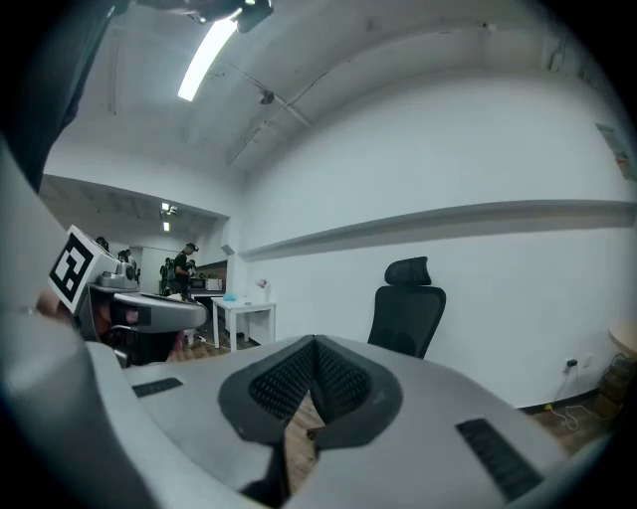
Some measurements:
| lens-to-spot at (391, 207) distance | 0.91 m |
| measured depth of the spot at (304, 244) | 1.57 m |
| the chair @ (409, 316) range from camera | 0.72 m |
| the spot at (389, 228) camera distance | 1.04 m |
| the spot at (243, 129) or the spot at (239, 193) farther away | The spot at (239, 193) |
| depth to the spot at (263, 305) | 1.58 m |
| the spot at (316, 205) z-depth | 1.33 m |
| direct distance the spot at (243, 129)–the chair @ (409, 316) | 3.05 m |
